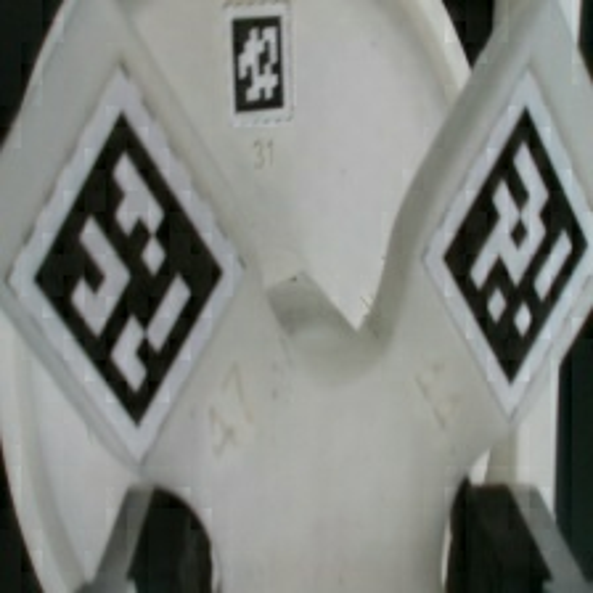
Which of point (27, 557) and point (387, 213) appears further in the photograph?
point (27, 557)

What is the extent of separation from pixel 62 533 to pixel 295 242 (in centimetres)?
11.3

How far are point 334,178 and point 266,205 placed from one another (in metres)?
0.025

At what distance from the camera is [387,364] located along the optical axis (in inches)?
2.33

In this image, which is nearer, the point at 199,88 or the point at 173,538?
the point at 173,538

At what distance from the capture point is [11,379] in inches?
6.24

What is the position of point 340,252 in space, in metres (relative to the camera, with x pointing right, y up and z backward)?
(0.014, 0.008, -0.146)

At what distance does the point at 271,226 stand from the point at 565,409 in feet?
0.585

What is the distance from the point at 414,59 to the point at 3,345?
178mm

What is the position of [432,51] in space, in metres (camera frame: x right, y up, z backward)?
(0.058, 0.060, -0.185)

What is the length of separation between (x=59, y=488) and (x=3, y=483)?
0.023 metres

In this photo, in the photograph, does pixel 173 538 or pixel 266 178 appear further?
pixel 266 178

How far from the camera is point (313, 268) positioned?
14.4 centimetres

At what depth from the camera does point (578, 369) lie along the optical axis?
0.732 ft

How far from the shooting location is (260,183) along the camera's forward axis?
5.45 inches

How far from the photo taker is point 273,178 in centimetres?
13.9

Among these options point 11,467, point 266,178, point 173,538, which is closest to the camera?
point 173,538

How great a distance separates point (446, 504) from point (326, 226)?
3.43 inches

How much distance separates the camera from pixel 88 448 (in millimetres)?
168

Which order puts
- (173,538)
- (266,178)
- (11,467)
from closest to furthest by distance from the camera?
(173,538) < (266,178) < (11,467)

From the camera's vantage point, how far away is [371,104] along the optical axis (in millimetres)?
183

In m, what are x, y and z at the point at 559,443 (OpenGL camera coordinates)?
(0.138, -0.046, -0.224)

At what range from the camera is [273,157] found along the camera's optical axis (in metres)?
0.139
